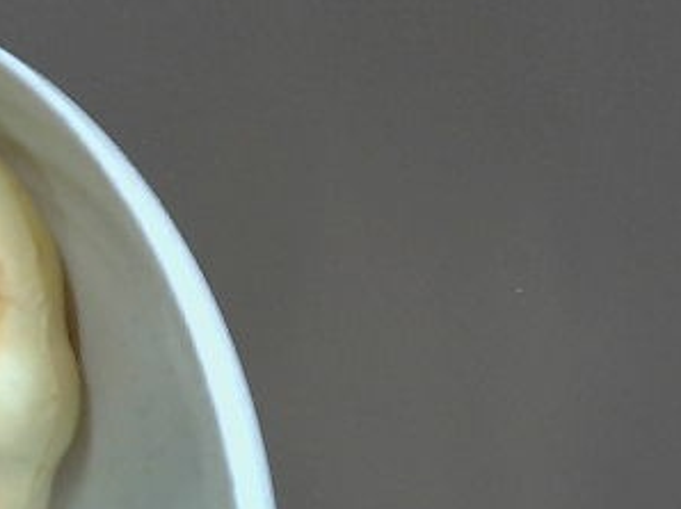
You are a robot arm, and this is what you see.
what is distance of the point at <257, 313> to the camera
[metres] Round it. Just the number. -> 0.34
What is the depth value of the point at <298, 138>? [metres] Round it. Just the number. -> 0.33
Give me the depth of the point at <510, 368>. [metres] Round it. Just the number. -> 0.31
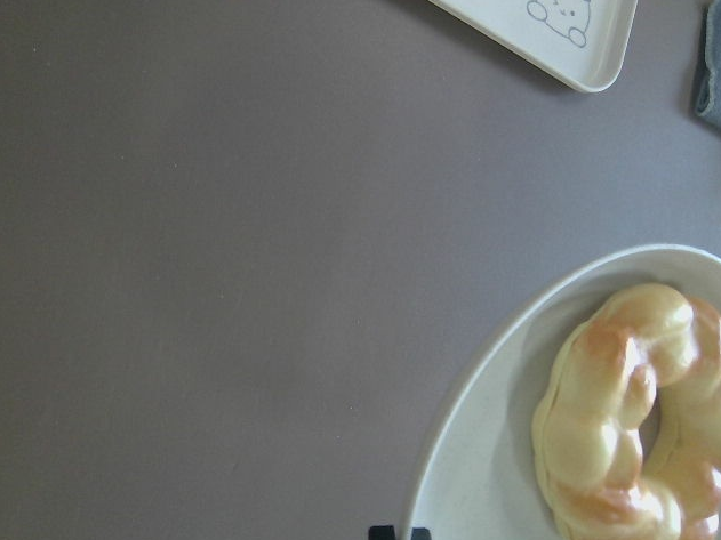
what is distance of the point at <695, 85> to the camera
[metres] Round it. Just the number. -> 0.46
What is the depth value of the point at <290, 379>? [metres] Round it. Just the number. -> 0.32
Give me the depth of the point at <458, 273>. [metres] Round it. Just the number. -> 0.36
